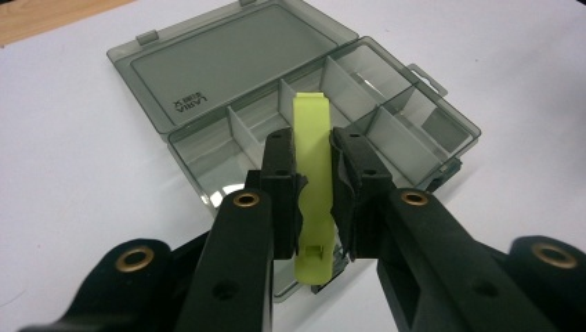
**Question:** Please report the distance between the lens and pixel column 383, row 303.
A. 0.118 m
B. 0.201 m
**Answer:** B

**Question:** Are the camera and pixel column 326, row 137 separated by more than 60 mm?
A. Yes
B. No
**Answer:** A

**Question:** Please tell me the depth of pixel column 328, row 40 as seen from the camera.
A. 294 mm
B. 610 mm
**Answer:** A

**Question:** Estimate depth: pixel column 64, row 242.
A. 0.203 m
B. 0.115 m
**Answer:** A

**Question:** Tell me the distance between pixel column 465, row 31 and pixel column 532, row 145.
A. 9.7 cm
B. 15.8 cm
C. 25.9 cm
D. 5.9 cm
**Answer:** B

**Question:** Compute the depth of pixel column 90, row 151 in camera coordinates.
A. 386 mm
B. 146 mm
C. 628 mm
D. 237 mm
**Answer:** D

